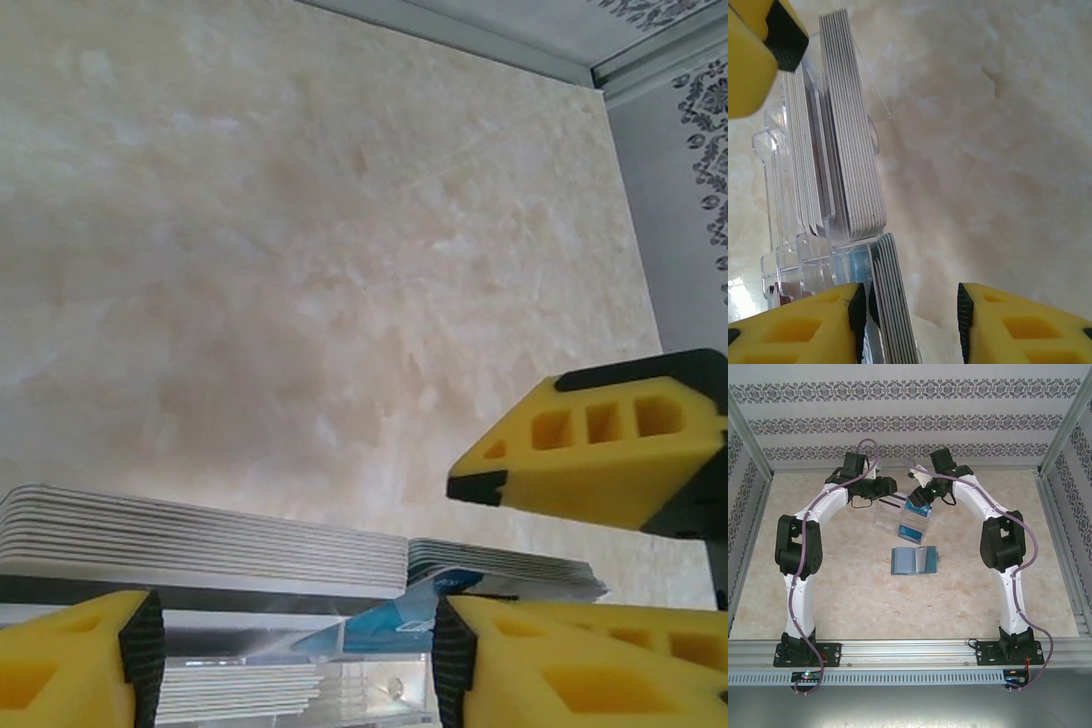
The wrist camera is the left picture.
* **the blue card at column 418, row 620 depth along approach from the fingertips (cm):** 5.7
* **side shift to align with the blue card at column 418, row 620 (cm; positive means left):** -3.2
